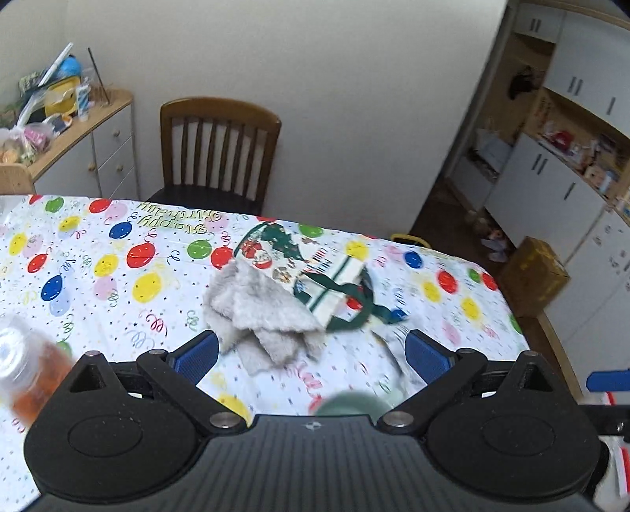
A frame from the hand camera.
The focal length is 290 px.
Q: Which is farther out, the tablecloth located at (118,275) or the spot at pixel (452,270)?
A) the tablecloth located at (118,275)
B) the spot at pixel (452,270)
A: B
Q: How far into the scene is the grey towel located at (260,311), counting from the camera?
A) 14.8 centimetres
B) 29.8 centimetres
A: B
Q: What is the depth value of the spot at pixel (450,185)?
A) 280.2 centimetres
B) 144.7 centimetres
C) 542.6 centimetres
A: A
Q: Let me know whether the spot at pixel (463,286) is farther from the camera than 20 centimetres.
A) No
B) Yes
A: B
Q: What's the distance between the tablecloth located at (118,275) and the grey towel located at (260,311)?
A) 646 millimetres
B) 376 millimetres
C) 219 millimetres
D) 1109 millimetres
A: C
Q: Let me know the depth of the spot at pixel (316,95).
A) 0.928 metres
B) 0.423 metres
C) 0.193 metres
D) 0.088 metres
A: A
